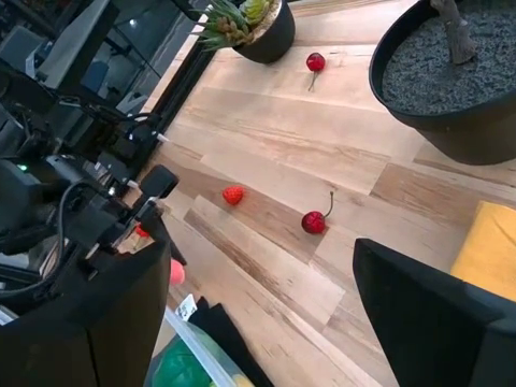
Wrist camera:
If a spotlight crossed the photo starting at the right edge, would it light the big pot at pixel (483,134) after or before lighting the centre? Before
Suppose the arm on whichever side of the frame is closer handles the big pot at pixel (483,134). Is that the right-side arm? Yes
